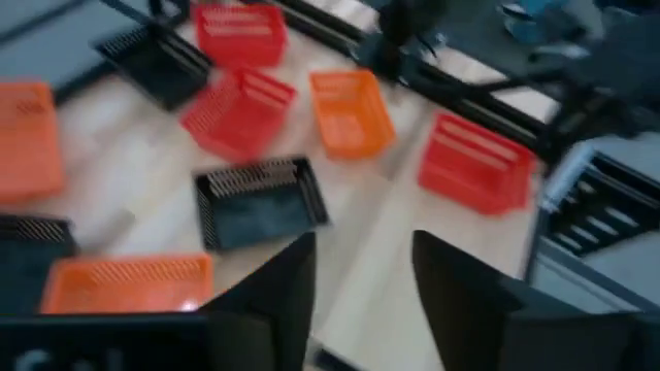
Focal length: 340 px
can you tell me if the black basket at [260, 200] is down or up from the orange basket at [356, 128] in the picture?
down
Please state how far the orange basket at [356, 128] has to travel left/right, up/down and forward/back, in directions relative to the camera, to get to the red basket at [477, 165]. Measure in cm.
right by 19.1 cm, down by 6.8 cm and back by 4.9 cm
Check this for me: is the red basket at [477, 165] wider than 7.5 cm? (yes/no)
yes
